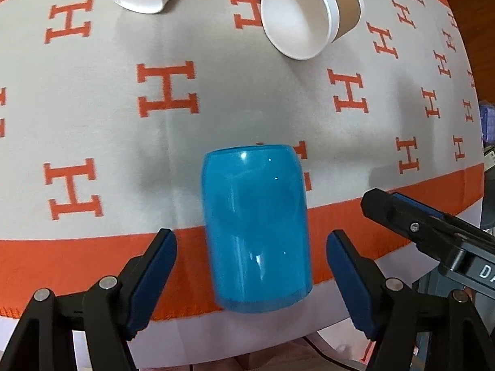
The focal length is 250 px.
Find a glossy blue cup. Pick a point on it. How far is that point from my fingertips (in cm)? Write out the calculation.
Where the fingertips would meet: pixel (247, 234), depth ≈ 13.1 cm
Glossy blue cup: pixel (256, 227), depth ≈ 13.7 cm
Forward = object depth - fingertip depth = 13.7 - 13.1 = 0.6 cm
Right of the fingertips ≈ 0.5 cm
Down from the fingertips ≈ -0.2 cm
Total distance = √(forward² + right² + down²) = √(0.6² + 0.5² + (-0.2)²) = 0.8 cm
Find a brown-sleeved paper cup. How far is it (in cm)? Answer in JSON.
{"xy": [310, 16], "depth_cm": 16.4}
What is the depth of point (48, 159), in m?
0.146
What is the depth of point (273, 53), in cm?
20.4
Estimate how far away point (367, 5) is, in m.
0.249
